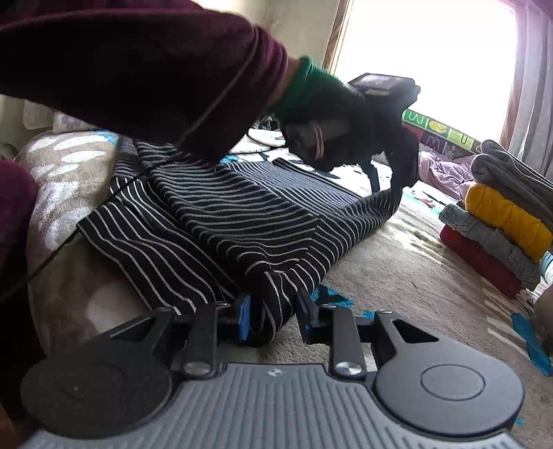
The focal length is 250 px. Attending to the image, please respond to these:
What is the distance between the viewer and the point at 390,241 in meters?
0.338

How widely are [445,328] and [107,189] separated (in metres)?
0.395

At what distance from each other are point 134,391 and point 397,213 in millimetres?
525

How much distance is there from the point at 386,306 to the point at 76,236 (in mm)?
279

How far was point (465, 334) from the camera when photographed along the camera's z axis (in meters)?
0.185

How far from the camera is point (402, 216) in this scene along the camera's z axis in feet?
1.533

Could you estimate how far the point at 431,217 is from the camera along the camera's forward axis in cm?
53.9

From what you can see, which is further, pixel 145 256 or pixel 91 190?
pixel 91 190

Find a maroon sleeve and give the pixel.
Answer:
(138, 69)

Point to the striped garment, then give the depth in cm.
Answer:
(241, 221), 23.8 cm

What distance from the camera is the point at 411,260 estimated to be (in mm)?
297

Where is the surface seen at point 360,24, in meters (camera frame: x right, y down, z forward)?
(0.730, -1.739, 1.522)

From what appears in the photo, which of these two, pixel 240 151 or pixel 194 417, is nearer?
pixel 194 417

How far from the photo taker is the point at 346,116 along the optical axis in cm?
24.8

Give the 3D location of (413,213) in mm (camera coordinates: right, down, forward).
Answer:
(312, -43, 508)

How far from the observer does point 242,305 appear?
106 millimetres

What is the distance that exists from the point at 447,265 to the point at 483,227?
0.111 meters

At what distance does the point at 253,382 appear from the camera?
0.176 ft

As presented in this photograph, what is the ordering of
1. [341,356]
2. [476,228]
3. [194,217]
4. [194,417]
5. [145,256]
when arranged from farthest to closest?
[476,228], [194,217], [145,256], [341,356], [194,417]
